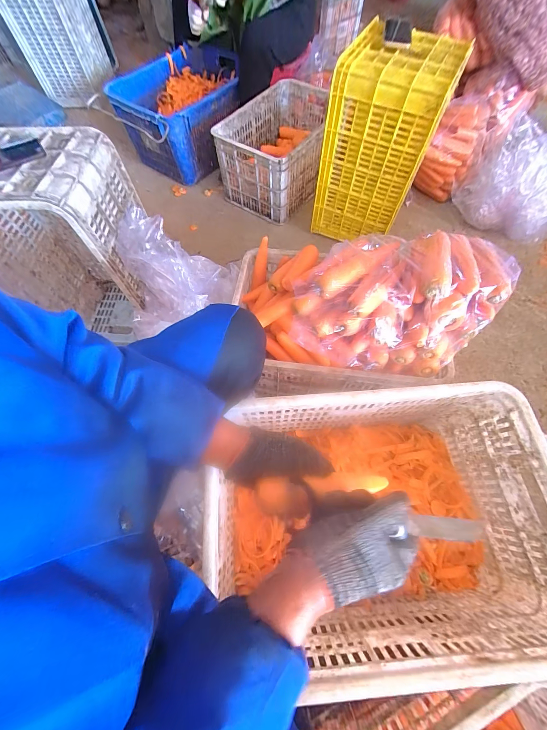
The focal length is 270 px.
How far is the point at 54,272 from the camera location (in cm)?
88.5

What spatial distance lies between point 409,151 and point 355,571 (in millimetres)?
1020

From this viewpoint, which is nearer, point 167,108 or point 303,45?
point 303,45

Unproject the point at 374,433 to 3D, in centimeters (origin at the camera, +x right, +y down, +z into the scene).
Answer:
(27.6, 18.8, 74.9)

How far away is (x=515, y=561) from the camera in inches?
22.15

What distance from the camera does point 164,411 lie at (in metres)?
0.321

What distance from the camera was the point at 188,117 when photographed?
1134 millimetres

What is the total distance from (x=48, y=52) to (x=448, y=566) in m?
2.709

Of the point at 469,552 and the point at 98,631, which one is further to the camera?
the point at 469,552

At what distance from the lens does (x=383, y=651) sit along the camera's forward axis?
1.403 feet

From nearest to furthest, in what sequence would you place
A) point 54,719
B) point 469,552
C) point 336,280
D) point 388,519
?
point 54,719
point 388,519
point 336,280
point 469,552

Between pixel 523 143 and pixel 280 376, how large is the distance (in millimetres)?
1211

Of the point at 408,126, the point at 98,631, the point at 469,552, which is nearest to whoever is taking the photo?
the point at 98,631

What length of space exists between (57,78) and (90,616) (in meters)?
2.404

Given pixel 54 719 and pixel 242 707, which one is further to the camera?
pixel 242 707

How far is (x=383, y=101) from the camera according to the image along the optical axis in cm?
72.9

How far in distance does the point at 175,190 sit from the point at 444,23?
1251mm

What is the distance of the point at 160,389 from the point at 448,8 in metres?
1.747

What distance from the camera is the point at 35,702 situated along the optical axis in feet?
0.441

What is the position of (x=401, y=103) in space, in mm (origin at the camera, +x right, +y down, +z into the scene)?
(338, -689, 721)

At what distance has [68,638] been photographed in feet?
0.519

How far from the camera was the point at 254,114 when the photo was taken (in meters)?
1.126

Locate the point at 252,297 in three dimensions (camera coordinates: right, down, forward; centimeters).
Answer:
(-5.7, -18.1, 73.3)
